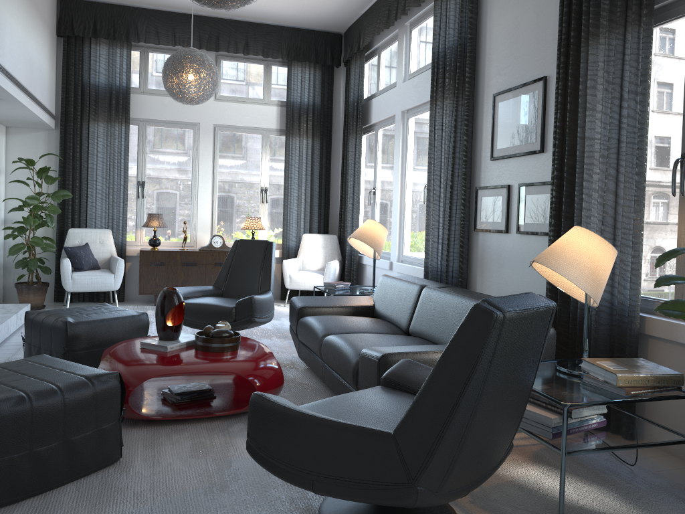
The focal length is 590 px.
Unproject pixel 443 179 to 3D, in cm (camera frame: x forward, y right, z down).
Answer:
(467, 80, -43)

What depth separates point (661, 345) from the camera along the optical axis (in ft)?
9.05

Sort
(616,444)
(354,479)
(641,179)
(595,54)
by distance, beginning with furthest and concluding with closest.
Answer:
(595,54) > (641,179) > (616,444) > (354,479)

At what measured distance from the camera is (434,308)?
3429 millimetres

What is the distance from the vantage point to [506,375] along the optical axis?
1650 millimetres

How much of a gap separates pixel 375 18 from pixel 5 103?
11.6 ft

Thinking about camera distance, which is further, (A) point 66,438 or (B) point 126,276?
(B) point 126,276

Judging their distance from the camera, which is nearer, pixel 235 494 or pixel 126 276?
pixel 235 494

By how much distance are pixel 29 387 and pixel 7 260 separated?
4.93 meters

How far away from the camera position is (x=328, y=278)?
6.55m

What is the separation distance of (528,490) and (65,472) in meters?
1.74

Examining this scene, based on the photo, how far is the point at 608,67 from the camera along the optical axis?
9.68 ft

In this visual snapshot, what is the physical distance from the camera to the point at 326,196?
24.1 feet

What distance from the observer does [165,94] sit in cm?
683

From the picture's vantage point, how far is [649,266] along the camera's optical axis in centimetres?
291

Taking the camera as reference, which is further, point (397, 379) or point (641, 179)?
point (641, 179)

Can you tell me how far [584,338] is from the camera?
8.26ft

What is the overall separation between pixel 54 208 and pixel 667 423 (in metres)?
5.46

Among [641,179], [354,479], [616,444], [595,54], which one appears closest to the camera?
[354,479]

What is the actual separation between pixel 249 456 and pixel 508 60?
302 centimetres

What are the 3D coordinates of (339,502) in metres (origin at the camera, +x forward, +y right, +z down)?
(2.05, -0.01, 0.93)

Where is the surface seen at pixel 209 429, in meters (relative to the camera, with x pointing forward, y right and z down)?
(2.80, -0.63, 0.93)

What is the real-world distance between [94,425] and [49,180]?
4.26 m
